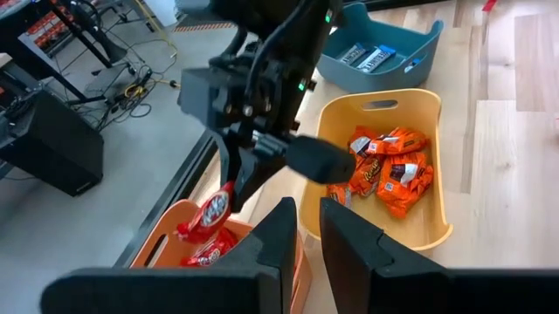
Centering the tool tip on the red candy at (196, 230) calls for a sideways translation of 89 mm to the left.
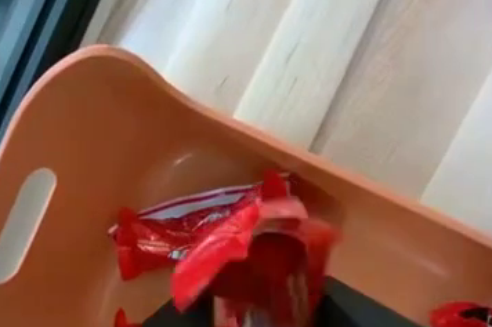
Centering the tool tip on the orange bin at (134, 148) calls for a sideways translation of 46 mm to the left.
